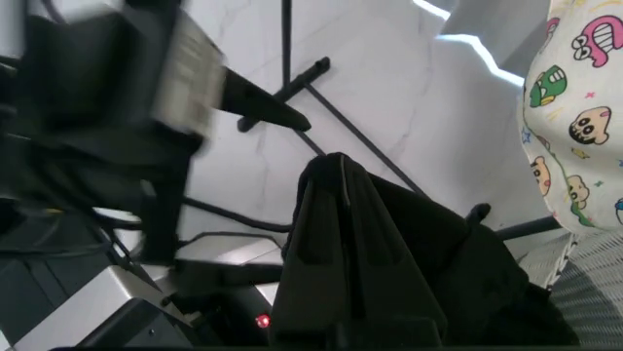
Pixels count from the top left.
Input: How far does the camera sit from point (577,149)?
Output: 35.6 cm
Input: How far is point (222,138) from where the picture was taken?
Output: 99.8 cm
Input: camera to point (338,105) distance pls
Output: 107.1 cm
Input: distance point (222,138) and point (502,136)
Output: 93.2 cm
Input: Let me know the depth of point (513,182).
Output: 102.1 cm
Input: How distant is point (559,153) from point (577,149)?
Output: 3.4 cm
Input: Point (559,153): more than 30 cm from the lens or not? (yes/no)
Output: yes
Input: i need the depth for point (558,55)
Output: 38.4 cm
